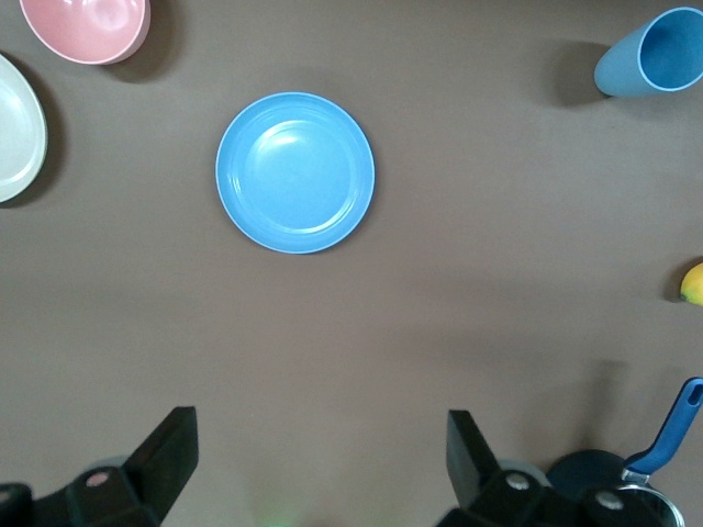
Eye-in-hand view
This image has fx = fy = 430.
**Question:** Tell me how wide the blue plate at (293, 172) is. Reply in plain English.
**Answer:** Something like 20.1cm.

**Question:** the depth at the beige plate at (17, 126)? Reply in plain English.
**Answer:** The camera is 53.5cm from the beige plate at (17, 126).

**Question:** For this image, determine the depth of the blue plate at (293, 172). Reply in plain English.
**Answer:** 55.0cm, roughly.

